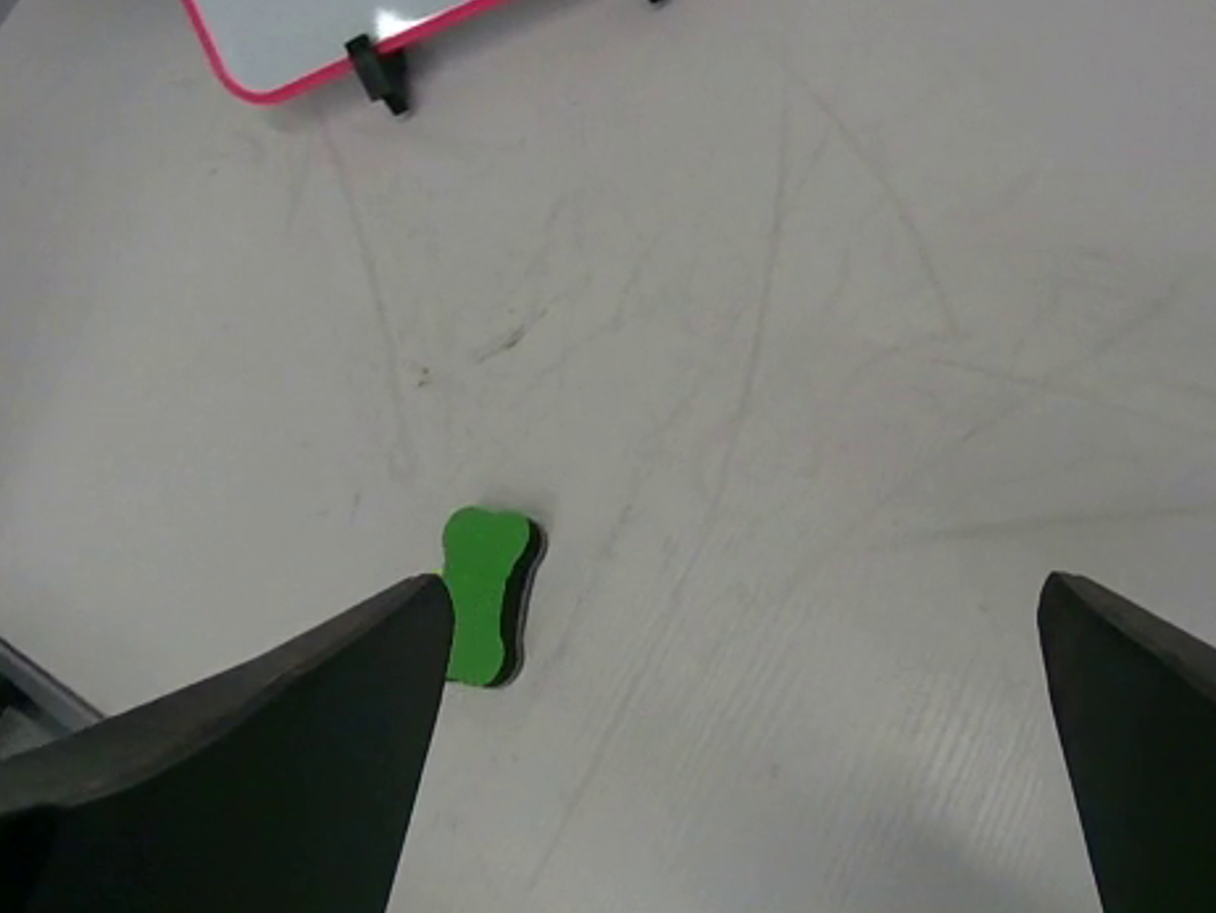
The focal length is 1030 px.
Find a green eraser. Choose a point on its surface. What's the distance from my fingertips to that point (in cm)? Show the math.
Where the fingertips would meet: at (741, 598), depth ≈ 14.9 cm
Green eraser: at (493, 548), depth ≈ 41.6 cm
Ahead = object depth − fingertip depth = 41.6 − 14.9 = 26.7 cm
Right of the fingertips ≈ -10.3 cm
Down from the fingertips ≈ 1.1 cm
Straight-line distance = √(ahead² + right² + down²) = √(26.7² + (-10.3)² + 1.1²) = 28.6 cm
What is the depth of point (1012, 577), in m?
0.371
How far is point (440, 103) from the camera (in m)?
0.532
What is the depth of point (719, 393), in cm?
42.9
